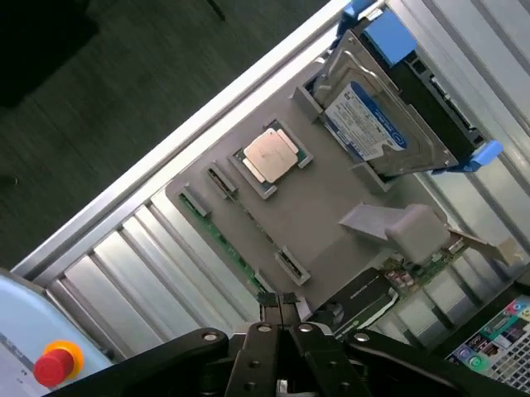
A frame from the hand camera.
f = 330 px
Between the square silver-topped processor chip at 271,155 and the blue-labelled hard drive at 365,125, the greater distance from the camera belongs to the square silver-topped processor chip.
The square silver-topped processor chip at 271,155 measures 4.4cm across.
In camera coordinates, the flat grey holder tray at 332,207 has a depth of 33.4cm.
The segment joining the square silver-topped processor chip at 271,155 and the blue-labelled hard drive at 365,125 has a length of 9.9cm.
